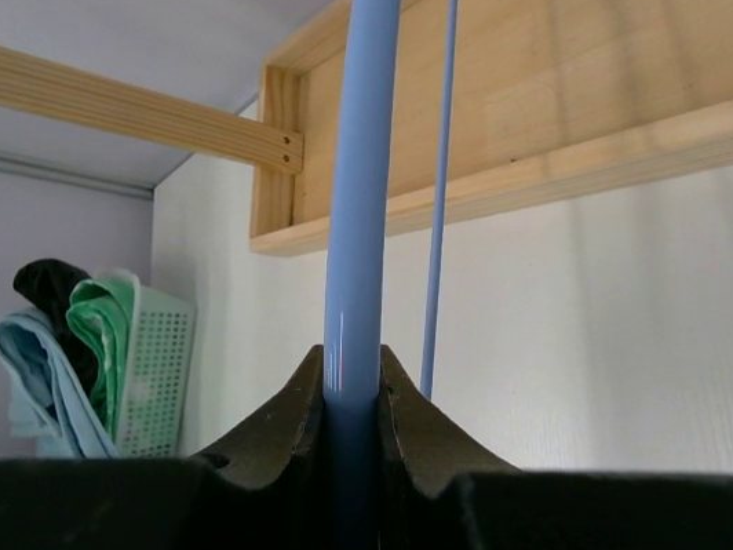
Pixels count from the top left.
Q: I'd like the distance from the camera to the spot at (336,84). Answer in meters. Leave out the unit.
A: 0.600
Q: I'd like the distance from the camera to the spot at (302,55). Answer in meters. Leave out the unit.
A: 0.617
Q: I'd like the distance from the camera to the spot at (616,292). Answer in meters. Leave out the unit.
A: 0.341
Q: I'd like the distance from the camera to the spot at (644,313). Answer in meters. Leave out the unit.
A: 0.326
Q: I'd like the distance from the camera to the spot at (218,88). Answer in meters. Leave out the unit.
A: 0.786
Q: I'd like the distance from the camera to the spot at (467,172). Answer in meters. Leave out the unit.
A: 0.439
